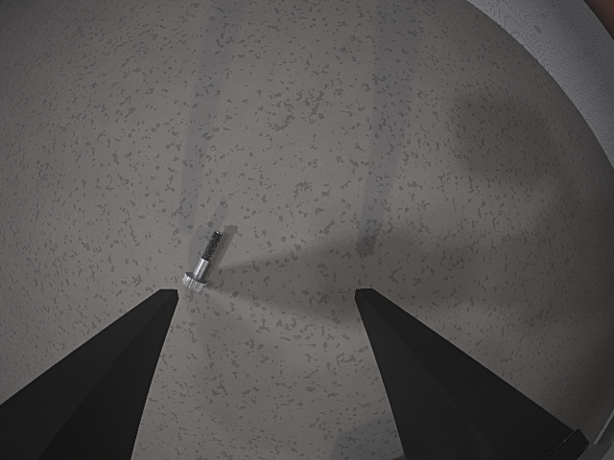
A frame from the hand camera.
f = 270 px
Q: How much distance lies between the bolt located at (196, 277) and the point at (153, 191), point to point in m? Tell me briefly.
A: approx 0.043 m
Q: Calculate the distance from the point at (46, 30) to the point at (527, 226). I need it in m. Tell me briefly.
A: Roughly 0.362 m.
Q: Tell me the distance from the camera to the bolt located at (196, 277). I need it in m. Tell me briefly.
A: It's roughly 0.095 m from the lens.
